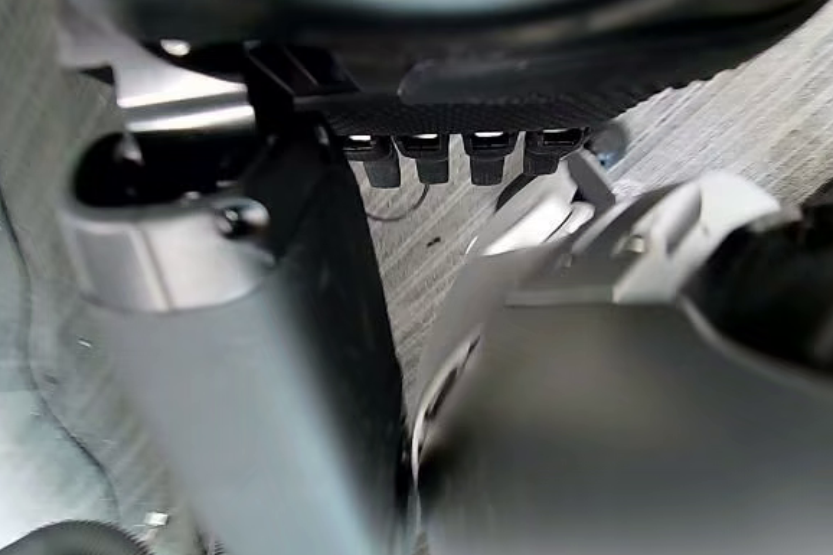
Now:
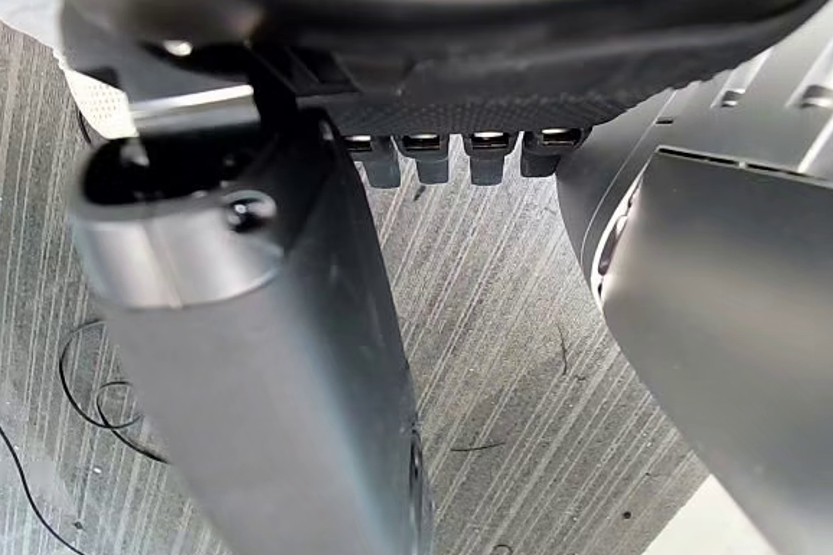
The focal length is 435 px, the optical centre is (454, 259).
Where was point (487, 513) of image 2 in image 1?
hidden
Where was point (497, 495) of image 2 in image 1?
hidden
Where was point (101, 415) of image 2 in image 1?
hidden
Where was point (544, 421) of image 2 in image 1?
hidden
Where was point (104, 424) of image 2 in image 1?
hidden
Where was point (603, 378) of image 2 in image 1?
hidden
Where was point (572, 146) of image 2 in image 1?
on the gripper
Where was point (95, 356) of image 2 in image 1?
hidden
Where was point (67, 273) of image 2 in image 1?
hidden
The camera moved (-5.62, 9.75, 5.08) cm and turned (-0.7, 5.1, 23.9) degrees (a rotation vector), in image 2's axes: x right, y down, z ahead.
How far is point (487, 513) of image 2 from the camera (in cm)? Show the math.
In image 1: hidden, so can't triangulate
Depth ≈ 77.6 cm
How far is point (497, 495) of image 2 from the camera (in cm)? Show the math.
In image 1: hidden, so can't triangulate
Depth ≈ 76.3 cm
